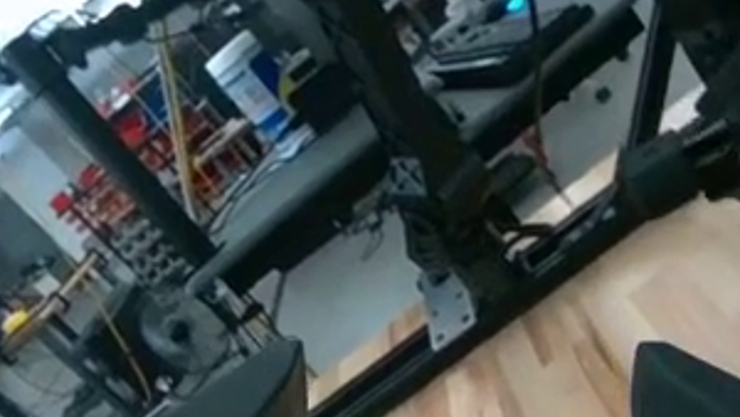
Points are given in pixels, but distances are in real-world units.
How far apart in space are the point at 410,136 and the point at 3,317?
3768mm

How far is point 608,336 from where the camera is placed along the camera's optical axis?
0.60 m

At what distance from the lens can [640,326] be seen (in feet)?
1.89

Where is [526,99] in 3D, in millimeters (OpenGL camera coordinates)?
(186, 128, -943)

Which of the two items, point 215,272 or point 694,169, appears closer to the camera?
point 694,169

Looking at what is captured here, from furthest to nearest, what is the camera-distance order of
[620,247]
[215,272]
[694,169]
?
[215,272], [620,247], [694,169]

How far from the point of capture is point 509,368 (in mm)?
658

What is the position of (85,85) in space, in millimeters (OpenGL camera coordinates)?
(-358, 155, -1025)

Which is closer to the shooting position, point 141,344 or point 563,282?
point 563,282

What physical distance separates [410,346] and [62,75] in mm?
567

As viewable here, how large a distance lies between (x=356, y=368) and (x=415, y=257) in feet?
0.54

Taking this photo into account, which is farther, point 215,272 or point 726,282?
point 215,272

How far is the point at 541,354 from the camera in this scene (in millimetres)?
642

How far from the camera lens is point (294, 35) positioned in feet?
2.04

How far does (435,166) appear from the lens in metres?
0.65

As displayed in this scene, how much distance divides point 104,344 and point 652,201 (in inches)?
136.55

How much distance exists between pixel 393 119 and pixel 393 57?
0.05 m

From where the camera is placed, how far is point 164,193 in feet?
3.37

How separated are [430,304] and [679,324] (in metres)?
0.29

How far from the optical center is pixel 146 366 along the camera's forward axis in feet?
11.23

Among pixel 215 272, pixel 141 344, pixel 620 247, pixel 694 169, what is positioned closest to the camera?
pixel 694 169

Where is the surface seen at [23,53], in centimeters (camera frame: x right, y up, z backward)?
(-42.7, 19.1, -100.6)

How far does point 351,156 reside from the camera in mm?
1104
